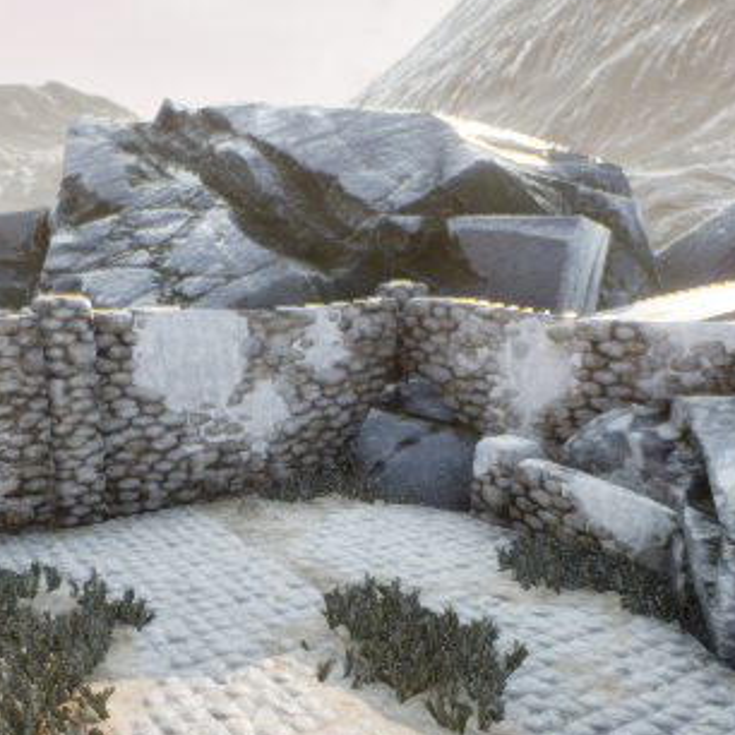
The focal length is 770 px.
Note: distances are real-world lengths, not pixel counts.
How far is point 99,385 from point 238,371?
2.26 metres

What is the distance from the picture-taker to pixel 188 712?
6238 mm

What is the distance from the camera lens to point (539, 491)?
1097cm

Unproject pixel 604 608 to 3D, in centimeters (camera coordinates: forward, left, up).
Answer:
(889, -265, -278)

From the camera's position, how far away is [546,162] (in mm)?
19616

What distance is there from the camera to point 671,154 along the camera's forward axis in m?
55.0

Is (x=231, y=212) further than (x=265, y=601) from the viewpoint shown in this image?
Yes

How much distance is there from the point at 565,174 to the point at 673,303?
5.11 meters

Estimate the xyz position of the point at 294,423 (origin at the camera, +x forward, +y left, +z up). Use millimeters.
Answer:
(12819, 1263, -967)

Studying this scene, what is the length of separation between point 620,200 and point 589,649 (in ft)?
44.7

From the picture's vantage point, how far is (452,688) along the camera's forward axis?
662 centimetres

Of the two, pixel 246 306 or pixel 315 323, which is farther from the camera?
pixel 246 306

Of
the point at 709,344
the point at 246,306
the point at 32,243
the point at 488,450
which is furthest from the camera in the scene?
the point at 32,243

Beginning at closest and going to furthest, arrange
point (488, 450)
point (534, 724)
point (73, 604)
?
point (534, 724) < point (73, 604) < point (488, 450)

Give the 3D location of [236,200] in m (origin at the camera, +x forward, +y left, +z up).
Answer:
(18.56, 3.14, 3.73)

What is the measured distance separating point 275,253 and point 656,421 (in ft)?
31.3

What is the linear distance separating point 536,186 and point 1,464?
13199 mm

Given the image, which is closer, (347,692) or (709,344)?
(347,692)

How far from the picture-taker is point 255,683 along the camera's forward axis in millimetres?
6792

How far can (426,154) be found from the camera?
18.2m

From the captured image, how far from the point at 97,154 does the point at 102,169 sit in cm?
89

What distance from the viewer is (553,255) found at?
15142mm

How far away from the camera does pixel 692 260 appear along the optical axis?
802 inches
